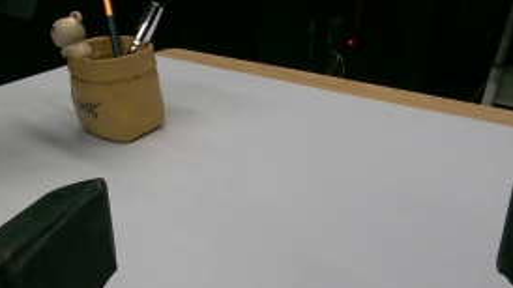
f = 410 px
1. Scanning the photo from its left edge to its right, does the centre come after or before the cup?
after
2. Splitting the image down the middle and listing items per half, on which half's list, left or right, does the cup appear?
left
